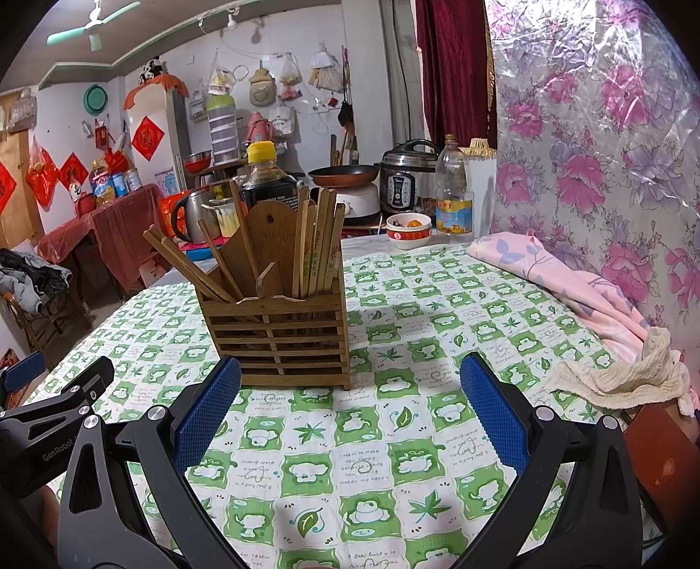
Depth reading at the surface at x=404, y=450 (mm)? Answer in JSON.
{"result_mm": 196}
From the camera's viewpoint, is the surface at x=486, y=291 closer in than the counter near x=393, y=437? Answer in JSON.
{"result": false}
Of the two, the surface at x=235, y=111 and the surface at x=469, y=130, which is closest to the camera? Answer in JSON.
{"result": "surface at x=469, y=130"}
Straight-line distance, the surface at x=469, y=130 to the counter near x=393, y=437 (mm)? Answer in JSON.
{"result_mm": 864}
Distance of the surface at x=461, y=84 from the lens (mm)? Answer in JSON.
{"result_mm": 656}
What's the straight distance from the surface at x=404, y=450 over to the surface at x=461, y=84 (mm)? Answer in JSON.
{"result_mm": 968}
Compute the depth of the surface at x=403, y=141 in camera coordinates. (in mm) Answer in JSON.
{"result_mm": 1975}
